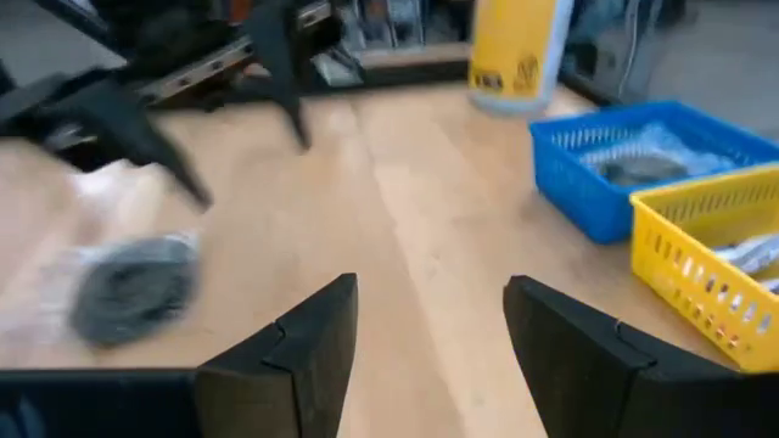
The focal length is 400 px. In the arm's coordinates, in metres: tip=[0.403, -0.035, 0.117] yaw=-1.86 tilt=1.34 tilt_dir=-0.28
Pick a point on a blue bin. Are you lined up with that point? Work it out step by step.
Blue bin: at (590, 200)
Where the gripper would land, going straight down: below the image
Gap right in the image ≈ 0.127 m
Gap up in the image ≈ 0.166 m
Image right, in the arm's axes = (cos(yaw), sin(yaw)) = (cos(-1.86), sin(-1.86)) = (-0.285, -0.958)
Image up, in the arm's axes = (-sin(yaw), cos(yaw)) = (0.958, -0.285)
Move = gap right · image right + gap up · image up = 0.127 · (-0.285, -0.958) + 0.166 · (0.958, -0.285) = (0.123, -0.169) m
Target = tip + move = (0.403, -0.035) + (0.123, -0.169) = (0.526, -0.204) m
Length of the move = √(0.123² + (-0.169)²) = 0.209 m
Lined up (within 0.02 m)? 0.209 ≥ 0.02, so no
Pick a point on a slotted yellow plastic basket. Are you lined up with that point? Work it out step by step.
Slotted yellow plastic basket: at (701, 214)
Where the gripper would land, going straight down: below the image
Gap right in the image ≈ 0.197 m
Gap up in the image ≈ 0.148 m
Image right, in the arm's axes = (cos(yaw), sin(yaw)) = (cos(-1.86), sin(-1.86)) = (-0.285, -0.958)
Image up, in the arm's axes = (-sin(yaw), cos(yaw)) = (0.958, -0.285)
Move = gap right · image right + gap up · image up = 0.197 · (-0.285, -0.958) + 0.148 · (0.958, -0.285) = (0.086, -0.231) m
Target = tip + move = (0.403, -0.035) + (0.086, -0.231) = (0.489, -0.266) m
Length of the move = √(0.086² + (-0.231)²) = 0.246 m
Lined up (within 0.02 m)? 0.246 ≥ 0.02, so no
